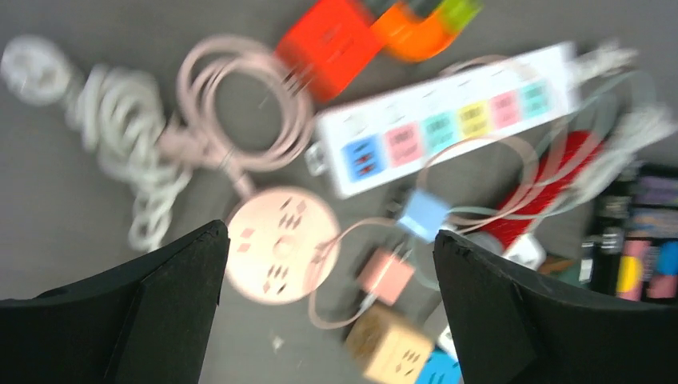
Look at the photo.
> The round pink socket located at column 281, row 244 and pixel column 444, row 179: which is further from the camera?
pixel column 444, row 179
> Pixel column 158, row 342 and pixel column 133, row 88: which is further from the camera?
pixel column 133, row 88
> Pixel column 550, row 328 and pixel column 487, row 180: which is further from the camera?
pixel column 487, row 180
